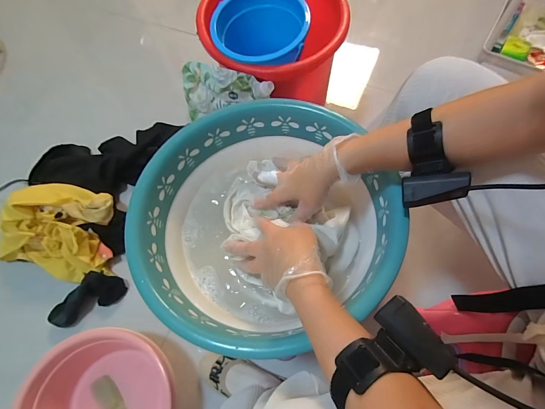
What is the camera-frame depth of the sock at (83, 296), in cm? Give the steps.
Edge pixels: (47, 320), (124, 279)
Real size parallel to the image plane: about 21.5 cm
Apparent size = sqrt((124 - 47)^2 + (320 - 279)^2) = 87 px
Focal length: about 290 px
Depth = focal length * real size / apparent size = 290 * 21.5 / 87 = 71.7 cm
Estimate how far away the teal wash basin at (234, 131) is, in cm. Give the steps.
Edge pixels: (125, 228), (409, 228)
Real size parallel to the image plane: about 42.5 cm
Apparent size = 409 - 125 = 284 px
Depth = focal length * real size / apparent size = 290 * 42.5 / 284 = 43.4 cm
